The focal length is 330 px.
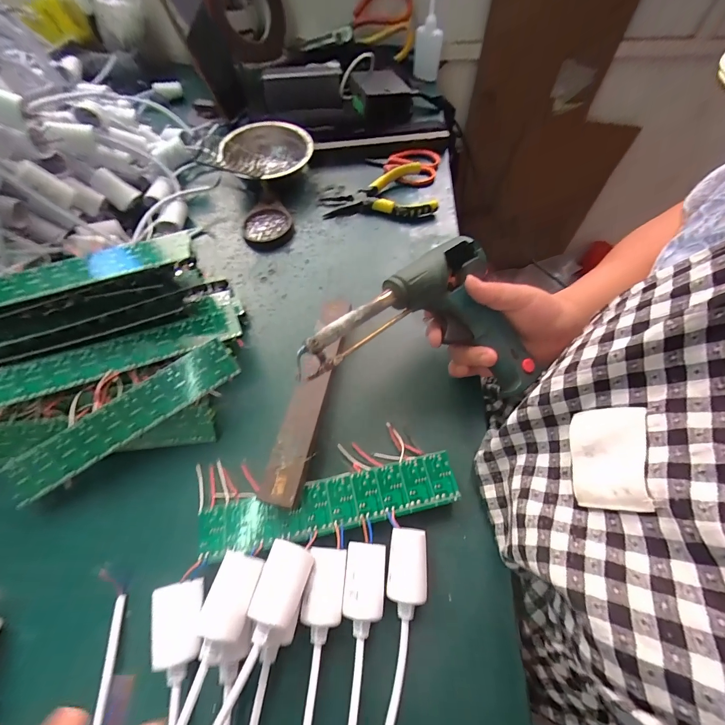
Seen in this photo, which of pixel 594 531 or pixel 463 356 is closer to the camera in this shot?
pixel 594 531

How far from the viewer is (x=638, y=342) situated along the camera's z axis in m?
0.192

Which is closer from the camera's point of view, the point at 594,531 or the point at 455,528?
the point at 594,531

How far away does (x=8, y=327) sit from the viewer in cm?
29.6

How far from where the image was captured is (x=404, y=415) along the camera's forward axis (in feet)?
1.027

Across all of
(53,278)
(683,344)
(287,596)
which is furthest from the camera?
(53,278)

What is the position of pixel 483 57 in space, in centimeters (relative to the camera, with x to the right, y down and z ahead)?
(21.0, -52.7, 57.1)

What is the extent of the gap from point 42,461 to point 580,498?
15.63 inches

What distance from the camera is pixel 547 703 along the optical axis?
0.894ft

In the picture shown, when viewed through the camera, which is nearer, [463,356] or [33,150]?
[463,356]

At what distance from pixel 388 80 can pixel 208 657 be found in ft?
2.082

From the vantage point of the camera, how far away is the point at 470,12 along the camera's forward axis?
1.690ft

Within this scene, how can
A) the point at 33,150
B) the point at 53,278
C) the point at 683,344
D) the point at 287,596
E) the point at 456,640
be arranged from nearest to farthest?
the point at 683,344, the point at 287,596, the point at 456,640, the point at 53,278, the point at 33,150

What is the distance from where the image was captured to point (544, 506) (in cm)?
21.2

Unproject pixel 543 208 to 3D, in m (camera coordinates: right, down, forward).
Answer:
(0.477, -0.407, 0.868)

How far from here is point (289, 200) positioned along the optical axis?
1.494 feet

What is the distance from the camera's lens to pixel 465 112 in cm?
66.3

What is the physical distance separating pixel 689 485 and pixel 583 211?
0.992 meters

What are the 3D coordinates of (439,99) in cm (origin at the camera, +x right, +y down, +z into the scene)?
(11.6, -39.7, 49.8)

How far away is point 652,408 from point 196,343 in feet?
1.127

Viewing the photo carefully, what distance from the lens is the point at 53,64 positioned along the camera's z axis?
45.5cm

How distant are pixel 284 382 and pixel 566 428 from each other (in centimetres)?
26.5

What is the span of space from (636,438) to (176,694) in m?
0.319
